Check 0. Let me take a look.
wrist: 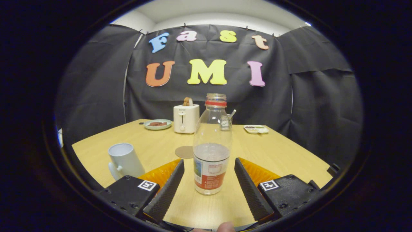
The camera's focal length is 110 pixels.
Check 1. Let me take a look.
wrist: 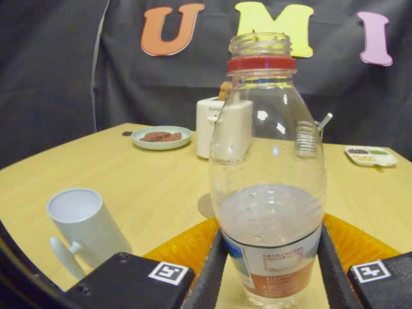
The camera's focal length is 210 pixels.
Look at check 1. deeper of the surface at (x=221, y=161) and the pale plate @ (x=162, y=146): pale plate @ (x=162, y=146)
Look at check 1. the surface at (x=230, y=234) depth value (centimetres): 10.7
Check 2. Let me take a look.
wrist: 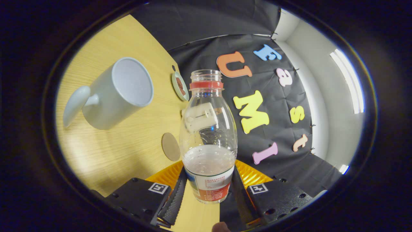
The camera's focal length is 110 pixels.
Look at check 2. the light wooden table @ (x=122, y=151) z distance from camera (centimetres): 13.5
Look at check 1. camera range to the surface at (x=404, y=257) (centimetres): 5.1
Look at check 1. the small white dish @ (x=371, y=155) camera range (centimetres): 46.7
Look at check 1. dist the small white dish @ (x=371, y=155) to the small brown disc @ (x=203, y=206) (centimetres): 48.3
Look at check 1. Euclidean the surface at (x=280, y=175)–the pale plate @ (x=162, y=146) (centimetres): 56.0
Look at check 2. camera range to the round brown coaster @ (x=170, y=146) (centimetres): 30.8
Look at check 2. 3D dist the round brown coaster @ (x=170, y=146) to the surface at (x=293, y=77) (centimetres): 152.9
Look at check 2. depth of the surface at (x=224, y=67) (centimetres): 85.5
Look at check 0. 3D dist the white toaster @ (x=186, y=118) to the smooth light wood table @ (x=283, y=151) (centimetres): 49.8
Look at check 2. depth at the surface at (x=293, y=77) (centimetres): 92.1
